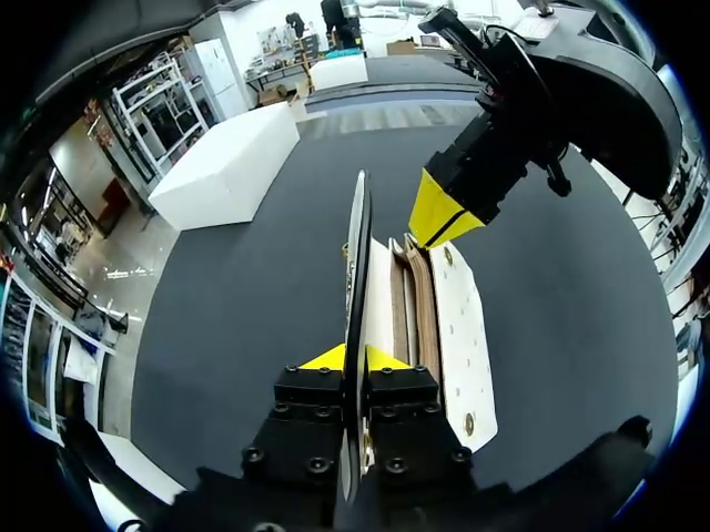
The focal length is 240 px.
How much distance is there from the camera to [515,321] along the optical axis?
27.3cm

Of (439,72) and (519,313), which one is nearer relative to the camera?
(519,313)

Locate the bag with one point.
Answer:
[460,321]

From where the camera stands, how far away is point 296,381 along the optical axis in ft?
0.264

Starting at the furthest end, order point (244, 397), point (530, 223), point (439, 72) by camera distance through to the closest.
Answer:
point (439, 72) → point (530, 223) → point (244, 397)

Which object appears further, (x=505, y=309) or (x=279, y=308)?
(x=279, y=308)

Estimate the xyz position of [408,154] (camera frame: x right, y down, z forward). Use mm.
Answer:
(136, -275, 533)

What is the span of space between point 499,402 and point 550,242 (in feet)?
1.013

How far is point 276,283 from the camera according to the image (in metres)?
0.380

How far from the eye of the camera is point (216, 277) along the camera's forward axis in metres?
0.412

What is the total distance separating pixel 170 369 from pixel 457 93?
1.506m

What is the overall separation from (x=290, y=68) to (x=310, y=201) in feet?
19.074

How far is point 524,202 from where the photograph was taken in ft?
1.284

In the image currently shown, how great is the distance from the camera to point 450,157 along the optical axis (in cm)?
11.0

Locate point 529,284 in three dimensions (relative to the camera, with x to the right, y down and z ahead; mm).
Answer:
(280, 32, 298)

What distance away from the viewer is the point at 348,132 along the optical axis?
65.9 centimetres

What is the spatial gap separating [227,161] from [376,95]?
35.59 inches

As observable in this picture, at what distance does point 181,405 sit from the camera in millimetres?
269
